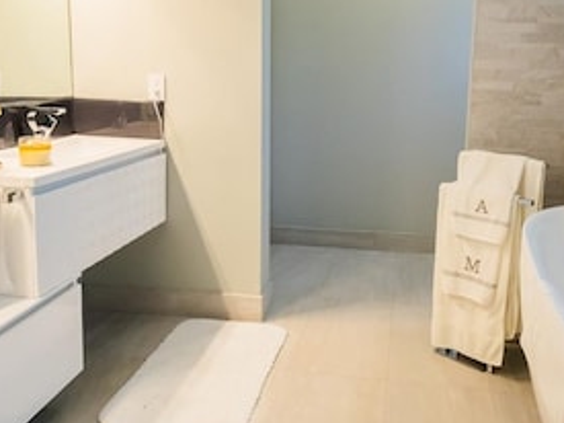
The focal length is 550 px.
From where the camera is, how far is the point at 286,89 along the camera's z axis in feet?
11.9

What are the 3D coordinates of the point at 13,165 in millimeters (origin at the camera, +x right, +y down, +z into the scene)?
(-920, -171, 1989)

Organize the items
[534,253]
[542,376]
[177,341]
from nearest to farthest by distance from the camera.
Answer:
1. [542,376]
2. [534,253]
3. [177,341]

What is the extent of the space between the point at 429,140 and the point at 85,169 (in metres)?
2.23

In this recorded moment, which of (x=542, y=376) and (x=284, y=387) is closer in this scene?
(x=542, y=376)

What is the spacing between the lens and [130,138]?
2697 mm

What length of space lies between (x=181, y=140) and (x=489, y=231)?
4.80 ft

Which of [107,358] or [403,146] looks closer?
[107,358]

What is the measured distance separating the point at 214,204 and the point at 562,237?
1555mm

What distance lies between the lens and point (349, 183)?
370 centimetres

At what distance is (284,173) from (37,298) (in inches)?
86.3

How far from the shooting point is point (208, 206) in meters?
2.74

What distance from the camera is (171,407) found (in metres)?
2.15

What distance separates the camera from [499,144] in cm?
242

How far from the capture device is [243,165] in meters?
2.65

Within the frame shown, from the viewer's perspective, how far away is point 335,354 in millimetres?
2518

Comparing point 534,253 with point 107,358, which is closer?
point 534,253

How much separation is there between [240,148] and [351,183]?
4.13ft

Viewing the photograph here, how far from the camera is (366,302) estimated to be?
3020mm

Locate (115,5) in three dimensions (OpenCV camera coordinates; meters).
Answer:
(-0.77, -0.98, 2.59)

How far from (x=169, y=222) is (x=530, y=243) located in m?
1.69

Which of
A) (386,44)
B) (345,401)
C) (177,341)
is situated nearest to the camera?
(345,401)

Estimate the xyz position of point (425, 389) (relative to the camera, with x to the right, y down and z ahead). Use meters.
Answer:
(0.58, 0.70, 2.25)
